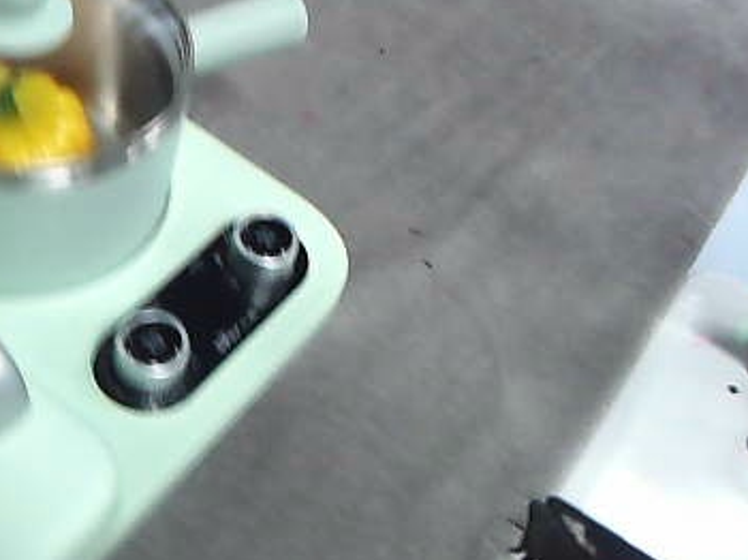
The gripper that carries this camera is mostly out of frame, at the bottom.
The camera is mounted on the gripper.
For alignment with the knob at 150,347, the direction of travel is left.
The fingertips would draw level with the knob at 150,347 after a forward move of 11.5 in.
